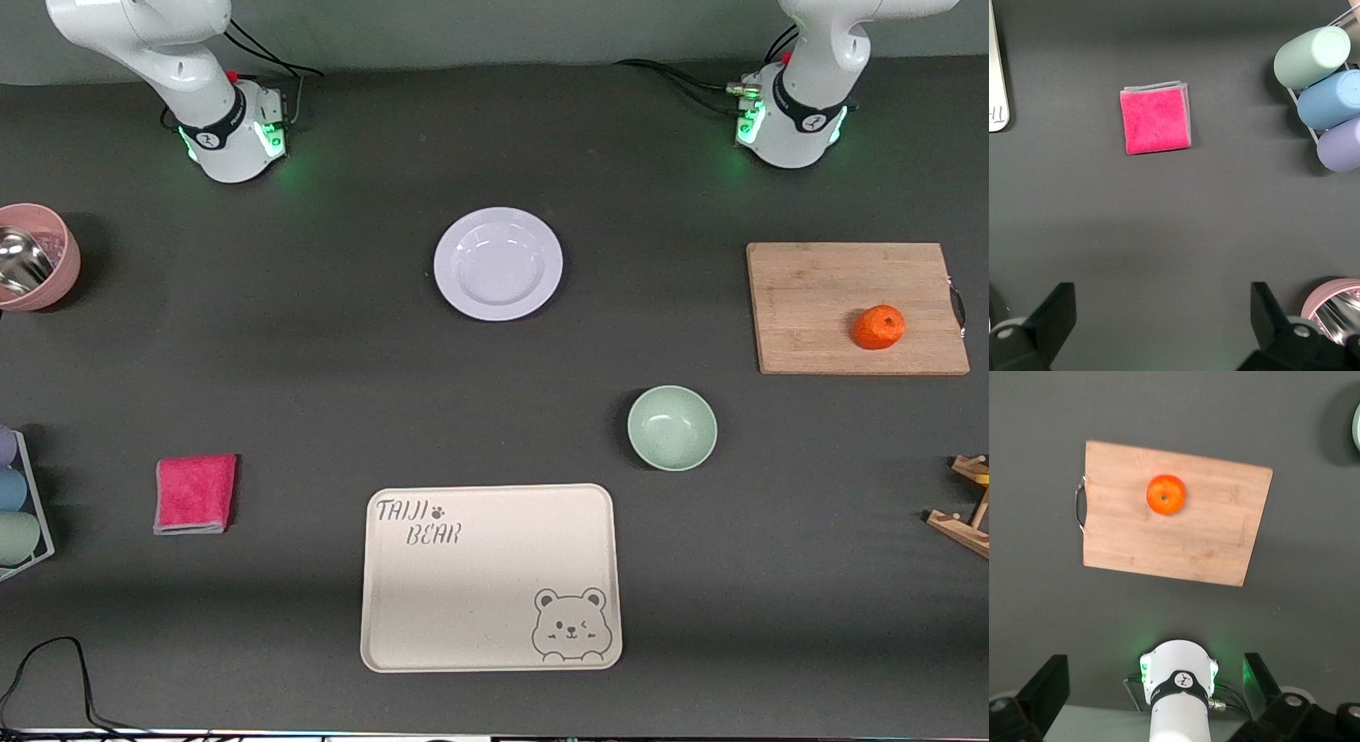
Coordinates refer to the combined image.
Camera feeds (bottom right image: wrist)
From where the camera sits, does the orange at (1167, 494) lie nearer than the spot at (1330, 608)? -> Yes
In this image, which is closer: the spot at (1099, 575) or the spot at (1070, 662)? Use a full sentence. -> Between the spot at (1070, 662) and the spot at (1099, 575), the nearer to the camera turns out to be the spot at (1099, 575).
Find the distance between the spot at (1002, 447) and the camera. (in inches) No need to be exact. Use a full sentence. -> From where the picture was taken, the spot at (1002, 447) is about 21 in away.
The spot at (1107, 642) and the spot at (1047, 470): which is further from the camera? Use a full sentence. -> For the spot at (1107, 642) versus the spot at (1047, 470), the deeper object is the spot at (1107, 642).
